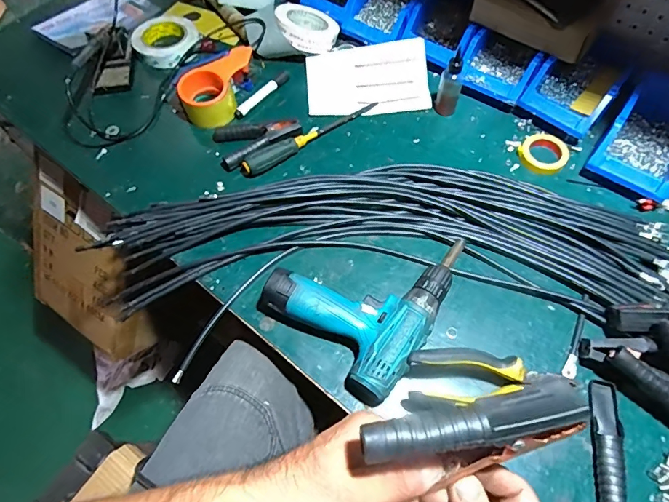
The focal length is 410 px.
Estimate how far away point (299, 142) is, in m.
0.658
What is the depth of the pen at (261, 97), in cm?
73.3
